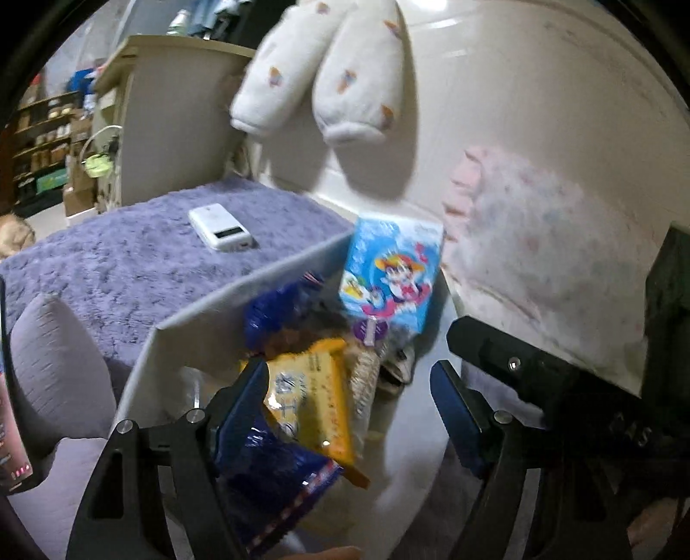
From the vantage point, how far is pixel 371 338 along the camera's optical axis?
0.188 meters

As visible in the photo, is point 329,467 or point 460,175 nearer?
point 329,467

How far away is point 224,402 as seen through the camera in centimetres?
7.9

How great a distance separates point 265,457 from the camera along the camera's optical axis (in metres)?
0.103

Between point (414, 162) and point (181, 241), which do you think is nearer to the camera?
point (181, 241)

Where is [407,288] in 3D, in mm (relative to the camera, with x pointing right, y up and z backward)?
(48, 5, -221)

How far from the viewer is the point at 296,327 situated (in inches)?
7.24

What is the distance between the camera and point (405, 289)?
0.724ft

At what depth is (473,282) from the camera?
1.175 ft

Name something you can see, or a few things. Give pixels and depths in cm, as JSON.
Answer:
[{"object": "white plush", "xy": [323, 75], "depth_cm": 35.5}, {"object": "yellow snack packet", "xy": [310, 396], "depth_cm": 14.1}, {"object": "blue cartoon box", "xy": [392, 275], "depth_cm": 22.5}, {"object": "white power bank", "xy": [220, 228], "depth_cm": 35.2}, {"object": "white bin", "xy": [202, 310], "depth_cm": 14.7}, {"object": "dark blue snack bag", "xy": [268, 470], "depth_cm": 9.9}]

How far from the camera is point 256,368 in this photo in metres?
0.101

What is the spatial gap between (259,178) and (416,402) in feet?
2.094

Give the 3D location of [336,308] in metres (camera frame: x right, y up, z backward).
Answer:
(-0.013, -0.013, -0.237)

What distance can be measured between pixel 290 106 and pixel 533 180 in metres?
0.435

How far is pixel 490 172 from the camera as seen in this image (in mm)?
317

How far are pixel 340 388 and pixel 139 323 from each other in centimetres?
22.2

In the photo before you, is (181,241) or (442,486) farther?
(181,241)

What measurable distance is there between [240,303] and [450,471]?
0.217 metres
